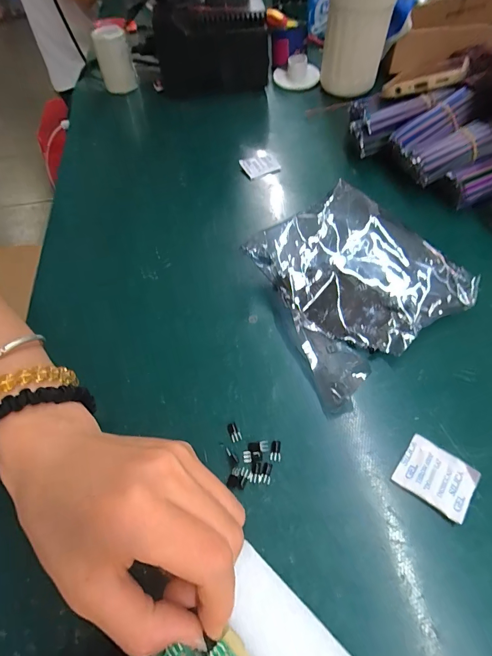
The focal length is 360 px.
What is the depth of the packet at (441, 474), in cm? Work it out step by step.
Opposite edges: (401, 458), (471, 500)
Physical size ≈ 4.9 cm
Size in pixels = sqrt((471 - 401)^2 + (500 - 458)^2) = 82 px
Depth = focal length * physical size / size in pixels = 360 * 4.9 / 82 = 21.5 cm
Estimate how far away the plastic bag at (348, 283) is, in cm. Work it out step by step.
Opposite edges: (321, 404), (480, 277)
Physical size ≈ 16.1 cm
Size in pixels = sqrt((480 - 321)^2 + (404 - 277)^2) = 203 px
Depth = focal length * physical size / size in pixels = 360 * 16.1 / 203 = 28.6 cm
